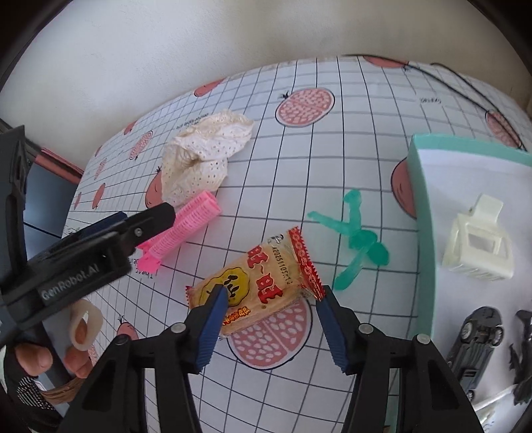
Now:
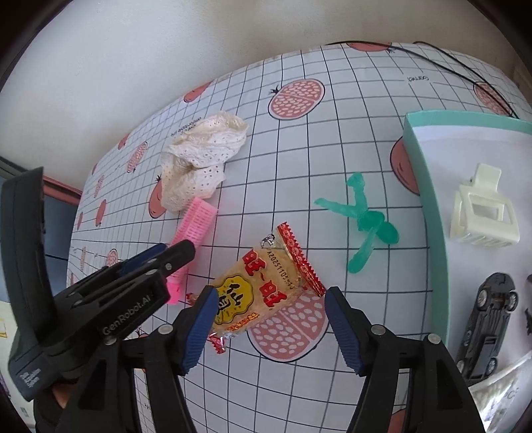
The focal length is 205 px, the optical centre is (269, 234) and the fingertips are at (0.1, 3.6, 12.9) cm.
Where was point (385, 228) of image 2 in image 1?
[376, 248]
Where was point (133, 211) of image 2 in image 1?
[129, 199]
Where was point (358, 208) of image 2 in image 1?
[351, 226]
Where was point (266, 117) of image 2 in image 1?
[272, 121]
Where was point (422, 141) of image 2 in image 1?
[425, 164]
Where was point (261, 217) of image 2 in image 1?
[254, 222]
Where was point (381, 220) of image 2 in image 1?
[373, 241]
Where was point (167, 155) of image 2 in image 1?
[171, 147]
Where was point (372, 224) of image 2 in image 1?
[364, 244]
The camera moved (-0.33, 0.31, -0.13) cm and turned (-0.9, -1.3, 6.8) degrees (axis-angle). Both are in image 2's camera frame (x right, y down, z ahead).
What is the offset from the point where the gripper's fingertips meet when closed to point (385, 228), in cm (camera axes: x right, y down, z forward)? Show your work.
Match in image 1: (376, 248)
Lens distortion: too large to triangulate
Depth by eye ≈ 11.5 cm
Right of the camera ≈ 7.3 cm
Down from the camera ≈ -0.4 cm
From the fingertips = (right, down, depth) - fingertips = (7.3, -0.4, 11.5) - (0.1, 3.6, 12.9) = (7.2, -4.0, -1.4) cm
Is that point where the fingertips would close? no
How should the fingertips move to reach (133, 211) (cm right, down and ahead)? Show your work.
Match in image 1: (129, 199)
Lens distortion: too large to triangulate
Depth by eye ≈ 26.4 cm
Right of the camera ≈ -21.1 cm
Down from the camera ≈ -3.6 cm
From the fingertips = (right, down, depth) - fingertips = (-21.1, -3.6, 26.4) - (0.1, 3.6, 12.9) = (-21.2, -7.2, 13.5) cm
Is that point where the fingertips would close? no
